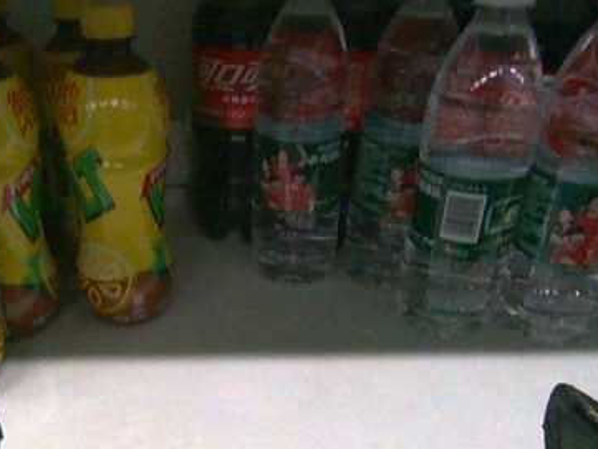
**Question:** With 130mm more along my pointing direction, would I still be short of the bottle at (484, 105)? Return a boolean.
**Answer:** True

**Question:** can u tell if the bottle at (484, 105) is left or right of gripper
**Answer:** Right.

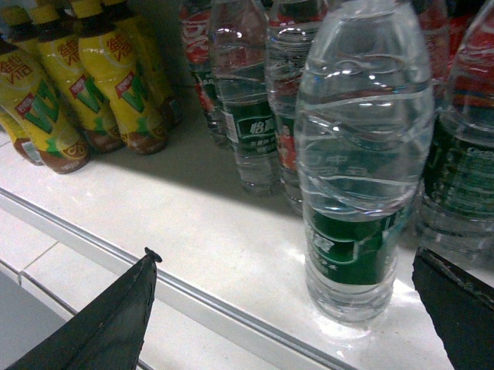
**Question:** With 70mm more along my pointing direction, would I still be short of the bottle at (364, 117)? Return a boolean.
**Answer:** False

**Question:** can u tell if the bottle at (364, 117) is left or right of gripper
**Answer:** Right.

